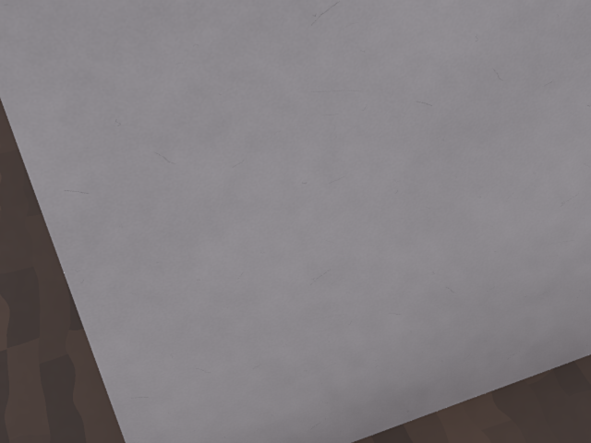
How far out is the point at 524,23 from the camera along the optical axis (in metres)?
0.185

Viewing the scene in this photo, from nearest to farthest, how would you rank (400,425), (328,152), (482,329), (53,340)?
(328,152) < (482,329) < (400,425) < (53,340)

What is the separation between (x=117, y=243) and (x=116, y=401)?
2.71 inches

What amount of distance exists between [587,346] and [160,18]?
26.1 centimetres

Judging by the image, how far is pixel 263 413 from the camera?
0.879 feet

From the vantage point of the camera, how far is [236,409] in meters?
0.260

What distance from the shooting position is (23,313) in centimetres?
36.0

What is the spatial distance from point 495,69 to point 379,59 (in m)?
0.036

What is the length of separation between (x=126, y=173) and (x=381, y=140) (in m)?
0.067

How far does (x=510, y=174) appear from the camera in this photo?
226 mm

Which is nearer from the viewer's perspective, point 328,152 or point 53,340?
point 328,152

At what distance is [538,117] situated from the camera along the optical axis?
212mm

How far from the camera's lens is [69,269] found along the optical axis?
18.5cm

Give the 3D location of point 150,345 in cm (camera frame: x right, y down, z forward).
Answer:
(-4.3, 3.6, 21.8)

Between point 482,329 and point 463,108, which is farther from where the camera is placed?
point 482,329

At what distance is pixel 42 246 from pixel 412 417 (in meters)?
0.209

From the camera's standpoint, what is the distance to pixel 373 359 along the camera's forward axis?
27.1cm

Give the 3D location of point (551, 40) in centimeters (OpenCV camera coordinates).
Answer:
(6.6, -4.7, 19.3)

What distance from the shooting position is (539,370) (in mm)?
331

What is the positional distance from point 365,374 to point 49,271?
18.5cm

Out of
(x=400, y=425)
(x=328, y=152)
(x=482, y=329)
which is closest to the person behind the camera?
(x=328, y=152)

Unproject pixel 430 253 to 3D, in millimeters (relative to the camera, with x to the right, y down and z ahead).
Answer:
(43, 10, 238)
